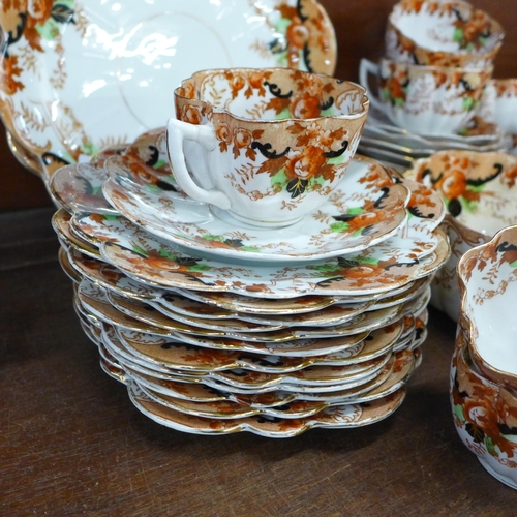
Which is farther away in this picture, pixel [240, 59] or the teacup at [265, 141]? pixel [240, 59]
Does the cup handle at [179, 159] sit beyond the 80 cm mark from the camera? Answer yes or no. no
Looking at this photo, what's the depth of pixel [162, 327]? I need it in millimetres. 361 mm
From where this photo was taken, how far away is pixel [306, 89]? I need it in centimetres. 44.5 cm
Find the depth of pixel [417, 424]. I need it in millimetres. 417 mm
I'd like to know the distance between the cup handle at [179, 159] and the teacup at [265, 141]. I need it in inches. 1.5 in
